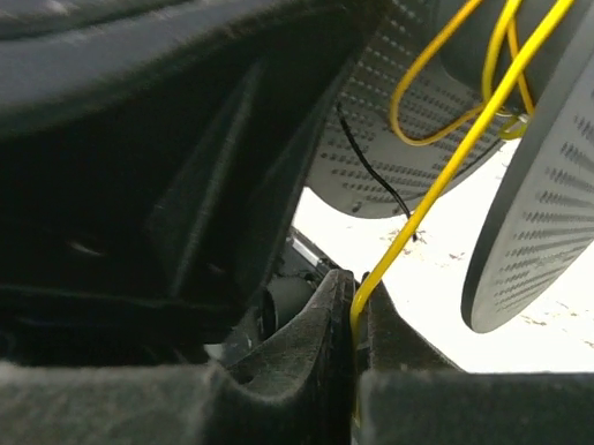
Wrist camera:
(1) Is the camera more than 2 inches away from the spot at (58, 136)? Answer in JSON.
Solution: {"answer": true}
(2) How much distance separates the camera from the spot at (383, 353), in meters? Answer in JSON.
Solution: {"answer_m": 0.082}
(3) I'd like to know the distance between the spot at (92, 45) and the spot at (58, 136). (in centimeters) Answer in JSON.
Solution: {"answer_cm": 1.5}
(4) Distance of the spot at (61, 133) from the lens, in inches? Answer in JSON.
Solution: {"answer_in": 3.0}
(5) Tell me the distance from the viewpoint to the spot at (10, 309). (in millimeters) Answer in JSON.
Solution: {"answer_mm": 74}
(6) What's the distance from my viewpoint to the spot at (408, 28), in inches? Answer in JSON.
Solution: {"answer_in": 5.4}
